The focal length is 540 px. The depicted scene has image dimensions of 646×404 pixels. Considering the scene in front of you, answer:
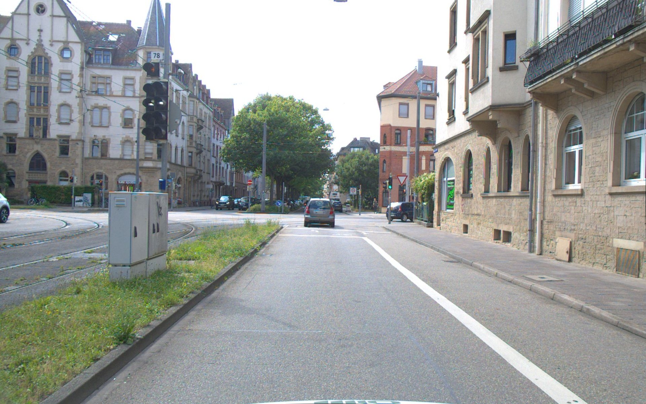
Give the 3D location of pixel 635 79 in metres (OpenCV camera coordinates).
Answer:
(6.59, -2.45, 11.67)

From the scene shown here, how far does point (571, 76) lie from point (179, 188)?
67.6 m

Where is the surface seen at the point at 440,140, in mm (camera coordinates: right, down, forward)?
(6232, -3079, 30172)

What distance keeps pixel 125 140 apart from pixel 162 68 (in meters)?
57.8

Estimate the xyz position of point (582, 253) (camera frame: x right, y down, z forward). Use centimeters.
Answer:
(643, 132, 1374)

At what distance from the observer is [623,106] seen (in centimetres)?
1221

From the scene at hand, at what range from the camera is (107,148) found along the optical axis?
64.1 metres

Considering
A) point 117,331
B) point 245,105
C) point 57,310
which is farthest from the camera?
point 245,105

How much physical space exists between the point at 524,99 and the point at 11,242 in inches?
639

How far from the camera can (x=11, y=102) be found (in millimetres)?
62052

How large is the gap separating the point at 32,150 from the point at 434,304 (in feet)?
213

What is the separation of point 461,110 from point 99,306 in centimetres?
2203

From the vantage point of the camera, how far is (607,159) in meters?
12.7

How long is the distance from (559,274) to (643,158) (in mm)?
2970

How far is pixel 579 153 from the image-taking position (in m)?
14.6

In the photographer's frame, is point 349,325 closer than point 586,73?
Yes

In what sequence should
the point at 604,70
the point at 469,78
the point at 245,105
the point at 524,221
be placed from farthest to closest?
the point at 245,105 → the point at 469,78 → the point at 524,221 → the point at 604,70

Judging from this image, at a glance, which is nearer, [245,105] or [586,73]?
[586,73]

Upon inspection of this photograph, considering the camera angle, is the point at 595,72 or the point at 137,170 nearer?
the point at 595,72

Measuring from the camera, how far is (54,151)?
205 ft

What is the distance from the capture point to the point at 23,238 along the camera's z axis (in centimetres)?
1742

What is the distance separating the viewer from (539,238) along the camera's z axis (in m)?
16.2

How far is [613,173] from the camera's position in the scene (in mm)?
12423
